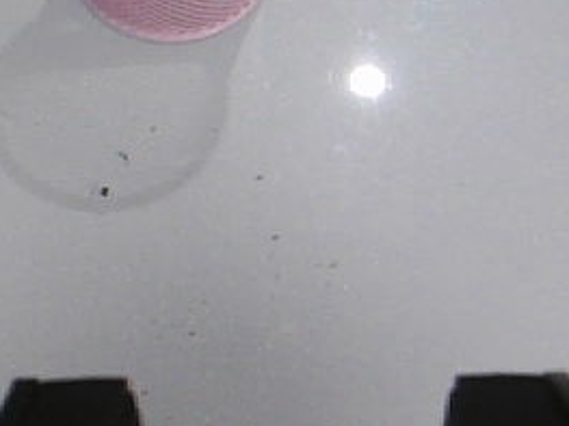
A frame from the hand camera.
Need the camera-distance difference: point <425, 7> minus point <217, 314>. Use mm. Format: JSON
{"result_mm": 61}

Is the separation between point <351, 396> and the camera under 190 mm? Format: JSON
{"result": false}

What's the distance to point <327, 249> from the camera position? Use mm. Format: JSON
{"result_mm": 392}

